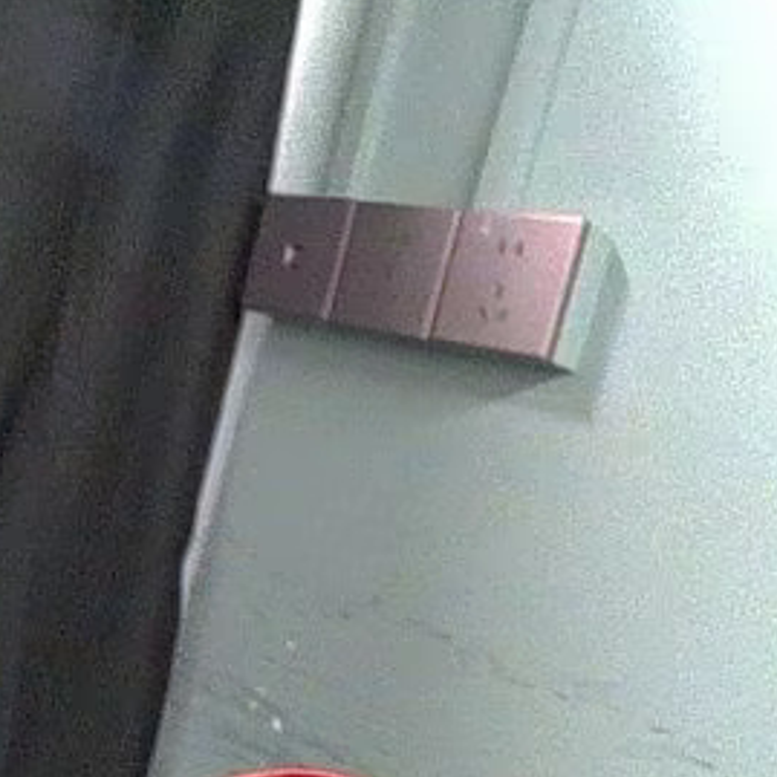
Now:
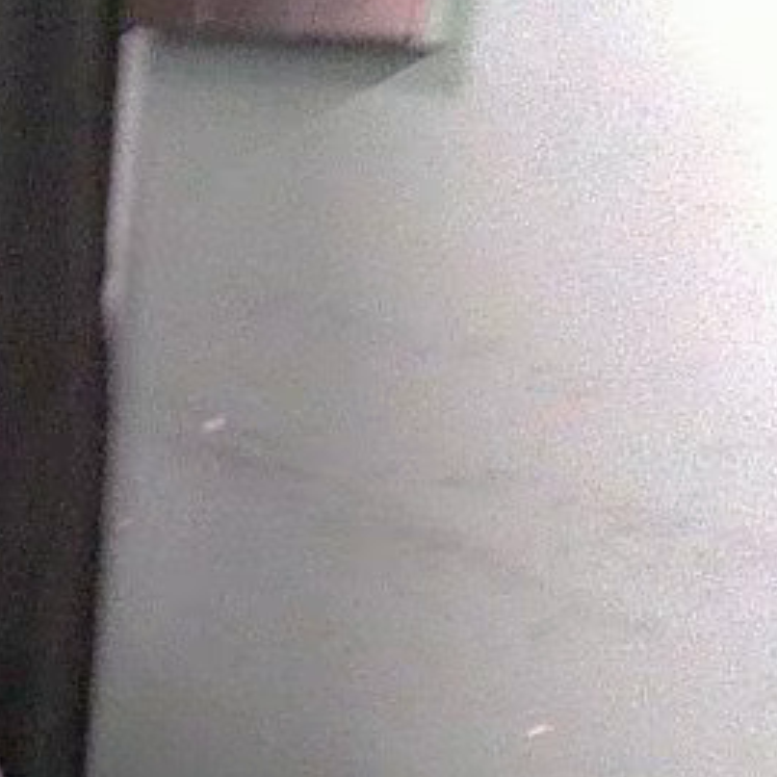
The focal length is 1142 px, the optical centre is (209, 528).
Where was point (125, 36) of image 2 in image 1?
[246, 315]
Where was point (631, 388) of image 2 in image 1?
[758, 767]
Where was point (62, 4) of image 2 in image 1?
[183, 278]
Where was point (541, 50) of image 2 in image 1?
[681, 389]
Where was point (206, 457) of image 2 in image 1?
[262, 759]
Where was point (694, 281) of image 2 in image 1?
out of view
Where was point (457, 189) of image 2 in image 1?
[575, 518]
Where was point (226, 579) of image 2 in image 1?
out of view
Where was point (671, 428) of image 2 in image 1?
out of view
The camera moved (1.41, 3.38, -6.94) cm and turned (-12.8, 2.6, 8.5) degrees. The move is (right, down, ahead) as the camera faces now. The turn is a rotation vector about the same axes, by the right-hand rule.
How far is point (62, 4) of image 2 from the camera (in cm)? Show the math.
In image 1: (183, 278)
Lens distortion: small
With the camera's turn undone = (183, 278) rotated by (12.8, -2.6, -8.5) degrees = (67, 3)
Disparity in x = 67 - 62 = 5 px, too small to triangulate
Estimated depth ≈ 85.5 cm
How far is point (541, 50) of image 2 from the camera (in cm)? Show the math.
In image 1: (681, 389)
Lens distortion: small
With the camera's turn undone = (681, 389) rotated by (12.8, -2.6, -8.5) degrees = (602, 55)
Disparity in x = 602 - 541 = 61 px
Pixels from centre = 602 - 209 = 393 px
Depth = (focal length · move right - pixels from centre · move ahead) / disparity = (1142 · 1.41 - 393 · (-6.94)) / 61 = (1610.22 - (-2727.42)) / 61 = 4337.64 / 61 = 71.1 cm
